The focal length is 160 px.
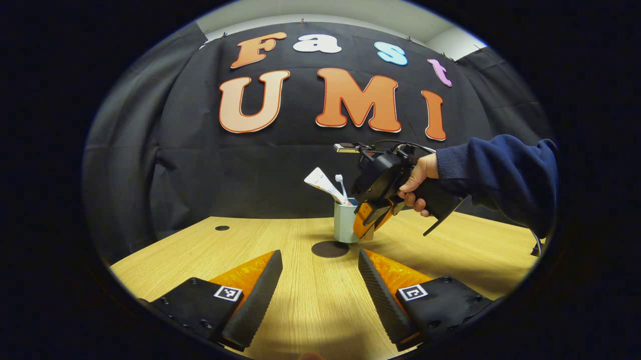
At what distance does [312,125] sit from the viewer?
54.0 cm

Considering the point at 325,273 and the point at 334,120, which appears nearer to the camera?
the point at 325,273

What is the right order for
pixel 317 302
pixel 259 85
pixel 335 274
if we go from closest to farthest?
1. pixel 317 302
2. pixel 335 274
3. pixel 259 85

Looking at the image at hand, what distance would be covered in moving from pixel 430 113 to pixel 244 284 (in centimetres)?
90.1

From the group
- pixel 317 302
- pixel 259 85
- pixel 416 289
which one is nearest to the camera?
pixel 416 289

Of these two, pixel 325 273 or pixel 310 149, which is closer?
pixel 325 273

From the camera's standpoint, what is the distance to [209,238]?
38.9 centimetres

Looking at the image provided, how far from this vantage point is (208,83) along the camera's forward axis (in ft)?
1.435

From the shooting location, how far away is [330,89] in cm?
50.8

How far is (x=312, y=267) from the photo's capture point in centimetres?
30.4

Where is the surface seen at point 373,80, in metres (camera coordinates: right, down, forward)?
(0.226, -0.486, 0.510)

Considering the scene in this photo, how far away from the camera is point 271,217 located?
2.003ft

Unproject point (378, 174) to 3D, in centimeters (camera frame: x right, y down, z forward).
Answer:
(8.5, -1.5, 22.0)

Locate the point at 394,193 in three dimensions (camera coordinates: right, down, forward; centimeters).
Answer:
(14.1, 2.2, 27.6)

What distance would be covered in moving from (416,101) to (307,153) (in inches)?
22.98

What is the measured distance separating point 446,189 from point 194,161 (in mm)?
768

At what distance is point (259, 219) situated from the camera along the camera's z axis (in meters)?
0.600

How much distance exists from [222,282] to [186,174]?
25.25 inches

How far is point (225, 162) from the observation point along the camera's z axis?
0.529m

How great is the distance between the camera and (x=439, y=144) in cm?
62.3

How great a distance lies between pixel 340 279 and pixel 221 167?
574mm

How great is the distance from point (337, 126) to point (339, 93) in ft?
0.515

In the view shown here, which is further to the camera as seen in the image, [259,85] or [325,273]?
[259,85]
